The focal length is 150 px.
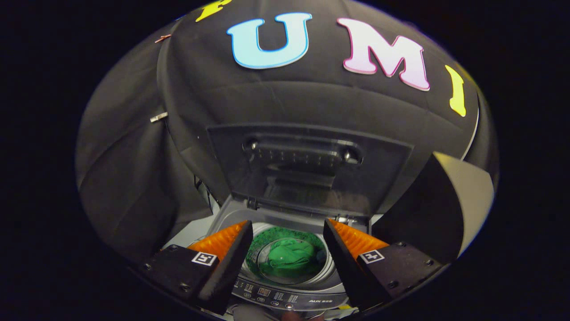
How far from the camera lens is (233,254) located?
81 millimetres

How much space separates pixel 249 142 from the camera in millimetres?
235

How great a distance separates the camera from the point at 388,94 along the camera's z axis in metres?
0.350

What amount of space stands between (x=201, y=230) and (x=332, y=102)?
4.529 feet

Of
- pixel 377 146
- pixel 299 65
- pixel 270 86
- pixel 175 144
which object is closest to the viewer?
pixel 377 146

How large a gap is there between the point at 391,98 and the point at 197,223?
63.32 inches

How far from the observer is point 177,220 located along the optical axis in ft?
2.971

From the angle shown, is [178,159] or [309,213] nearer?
[309,213]

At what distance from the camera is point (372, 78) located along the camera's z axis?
1.087 ft

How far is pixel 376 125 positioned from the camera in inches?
17.41

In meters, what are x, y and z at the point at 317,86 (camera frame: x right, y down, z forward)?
(0.094, -0.303, 0.406)

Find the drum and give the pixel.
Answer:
(329, 267)

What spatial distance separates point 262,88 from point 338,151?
41.9 cm

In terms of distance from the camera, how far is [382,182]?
8.52 inches

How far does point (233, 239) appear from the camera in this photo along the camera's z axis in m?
0.103

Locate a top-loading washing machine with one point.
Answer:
[289, 298]

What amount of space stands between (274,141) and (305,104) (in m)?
0.324

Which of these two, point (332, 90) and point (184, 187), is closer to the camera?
point (332, 90)

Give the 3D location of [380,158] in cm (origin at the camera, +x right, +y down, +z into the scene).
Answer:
(13.9, -1.4, 19.1)

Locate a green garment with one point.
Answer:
(289,258)
